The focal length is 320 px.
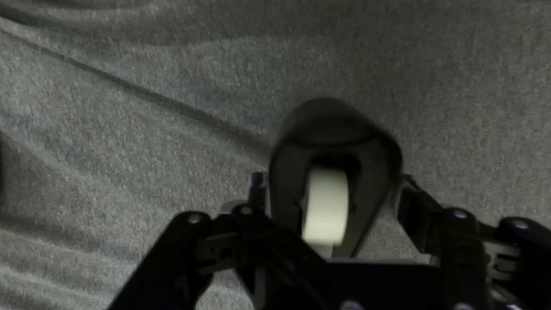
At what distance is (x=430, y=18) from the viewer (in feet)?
0.663

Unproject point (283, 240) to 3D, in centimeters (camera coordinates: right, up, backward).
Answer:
(0.2, -2.5, -9.6)

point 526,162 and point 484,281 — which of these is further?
point 526,162

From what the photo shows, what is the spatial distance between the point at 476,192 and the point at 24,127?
350 millimetres

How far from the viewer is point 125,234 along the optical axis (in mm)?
274

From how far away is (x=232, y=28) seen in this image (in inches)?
8.24

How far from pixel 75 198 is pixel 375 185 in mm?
240

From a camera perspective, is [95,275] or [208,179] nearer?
[208,179]

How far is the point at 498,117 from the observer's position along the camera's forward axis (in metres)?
0.223

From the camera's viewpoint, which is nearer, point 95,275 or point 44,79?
point 44,79

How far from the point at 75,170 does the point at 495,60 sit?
31.8 cm

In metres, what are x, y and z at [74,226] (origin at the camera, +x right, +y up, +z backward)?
(-0.174, -0.060, -0.273)

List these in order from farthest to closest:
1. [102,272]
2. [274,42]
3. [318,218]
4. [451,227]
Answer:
[102,272], [274,42], [318,218], [451,227]

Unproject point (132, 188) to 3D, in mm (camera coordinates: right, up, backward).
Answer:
(-117, -26, -257)

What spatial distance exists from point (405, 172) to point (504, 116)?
7.6 centimetres

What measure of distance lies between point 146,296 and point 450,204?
0.240 metres

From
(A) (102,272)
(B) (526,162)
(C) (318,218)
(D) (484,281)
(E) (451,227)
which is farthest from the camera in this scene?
(A) (102,272)

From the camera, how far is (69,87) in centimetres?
22.8

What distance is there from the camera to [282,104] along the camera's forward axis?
0.742ft

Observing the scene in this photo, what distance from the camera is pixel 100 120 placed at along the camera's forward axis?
23.7cm

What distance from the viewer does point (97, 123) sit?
23.8cm

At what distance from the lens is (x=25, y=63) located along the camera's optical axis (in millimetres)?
223

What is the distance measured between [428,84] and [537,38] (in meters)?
0.070
